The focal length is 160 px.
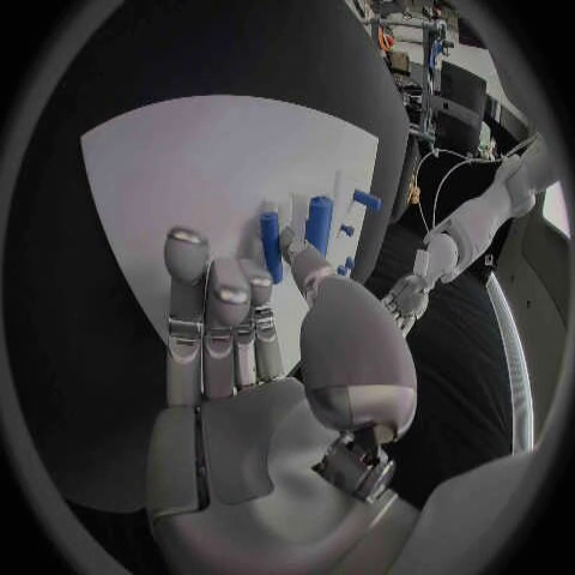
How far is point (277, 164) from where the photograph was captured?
0.120m

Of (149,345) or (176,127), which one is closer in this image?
(176,127)

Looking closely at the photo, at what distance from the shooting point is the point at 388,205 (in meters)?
0.484

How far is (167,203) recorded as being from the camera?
0.250ft

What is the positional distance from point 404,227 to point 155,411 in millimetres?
3240

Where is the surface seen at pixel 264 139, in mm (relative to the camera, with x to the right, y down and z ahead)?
(-14, -90, 102)

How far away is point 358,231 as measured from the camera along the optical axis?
0.325 metres

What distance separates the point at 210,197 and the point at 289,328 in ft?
0.658

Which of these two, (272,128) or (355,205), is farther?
(355,205)

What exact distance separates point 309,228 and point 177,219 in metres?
0.115

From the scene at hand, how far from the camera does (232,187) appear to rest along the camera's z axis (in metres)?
0.103

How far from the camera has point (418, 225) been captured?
2.029m

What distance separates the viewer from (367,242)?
42.5 centimetres

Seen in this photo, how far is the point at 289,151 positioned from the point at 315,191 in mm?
55

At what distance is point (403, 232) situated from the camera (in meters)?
2.060

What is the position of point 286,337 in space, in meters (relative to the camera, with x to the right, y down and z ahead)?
(0.007, 0.068, 0.266)

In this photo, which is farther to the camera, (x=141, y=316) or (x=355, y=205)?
(x=355, y=205)

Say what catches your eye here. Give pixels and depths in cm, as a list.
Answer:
- blue peg [272, 243]: 13.0 cm
- cylinder [320, 224]: 14.7 cm
